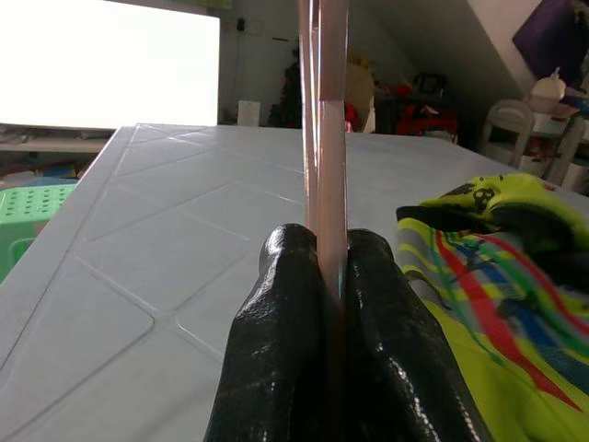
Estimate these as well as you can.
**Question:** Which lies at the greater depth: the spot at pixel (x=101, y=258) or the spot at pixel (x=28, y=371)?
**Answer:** Of the spot at pixel (x=101, y=258) and the spot at pixel (x=28, y=371), the one sitting further away is the spot at pixel (x=101, y=258).

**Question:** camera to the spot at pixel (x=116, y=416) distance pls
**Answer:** Measured from the camera, the spot at pixel (x=116, y=416) is 16.0 cm away.

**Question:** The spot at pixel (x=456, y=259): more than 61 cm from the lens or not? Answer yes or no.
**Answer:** No

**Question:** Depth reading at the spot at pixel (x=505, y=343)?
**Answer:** The spot at pixel (x=505, y=343) is at a depth of 20.5 cm.

